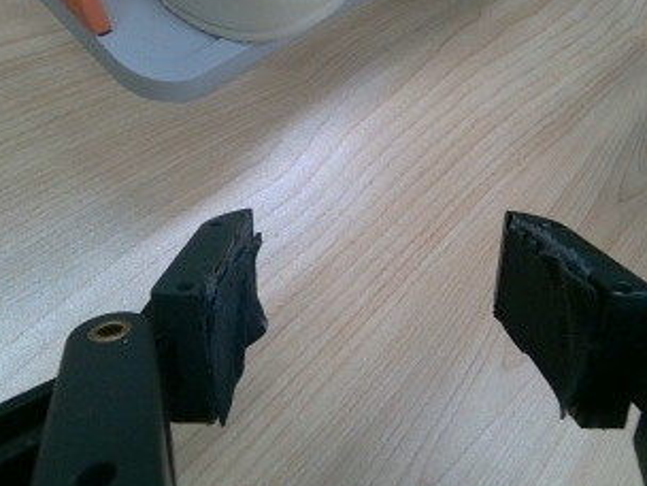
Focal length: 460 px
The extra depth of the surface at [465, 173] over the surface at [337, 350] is 49 mm.
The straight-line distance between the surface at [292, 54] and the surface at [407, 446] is 167 mm.
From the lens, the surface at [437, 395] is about 173 mm away.
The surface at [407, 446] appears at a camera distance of 162 mm.
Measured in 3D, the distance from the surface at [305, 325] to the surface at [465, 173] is 107 mm.
